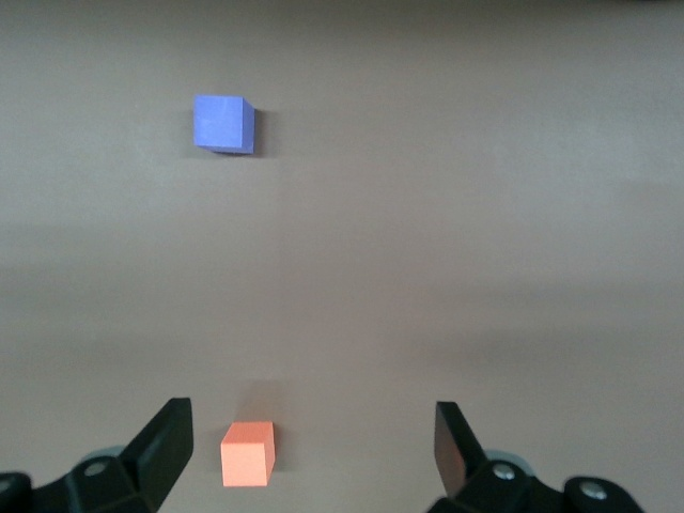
<question>My camera shows the blue block; should I move up or down in this frame to point straight at it?</question>
<answer>Up</answer>
<question>Question for the scene: gripper goes 0.8 m ahead in its facing direction — is the blue block still beyond it? Write 1 for yes and 0 for no.</question>
<answer>0</answer>
<question>Is the gripper to the left of the blue block in the image? Write 1 for yes and 0 for no.</question>
<answer>0</answer>
